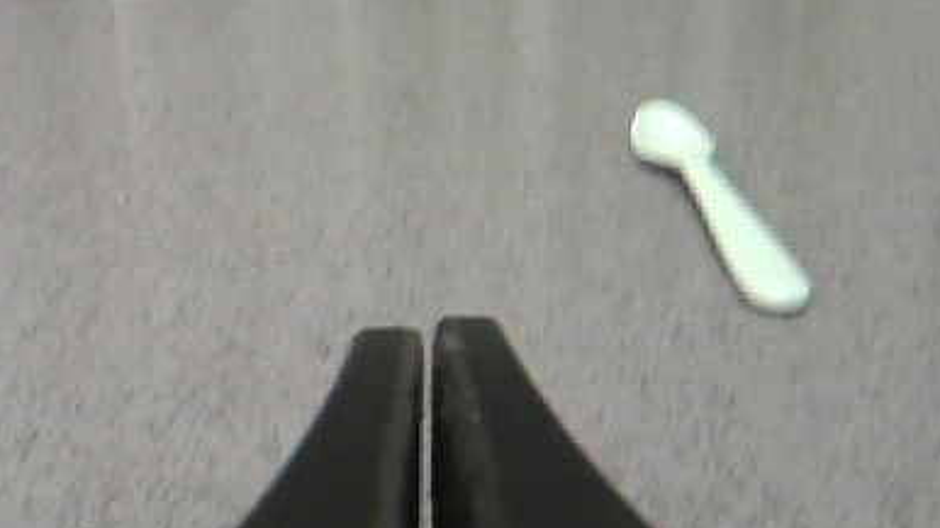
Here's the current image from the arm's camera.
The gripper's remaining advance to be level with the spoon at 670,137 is 14.5 inches.
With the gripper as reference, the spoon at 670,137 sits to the right.
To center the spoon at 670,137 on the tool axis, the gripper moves 4.5 inches right and 5.1 inches down.
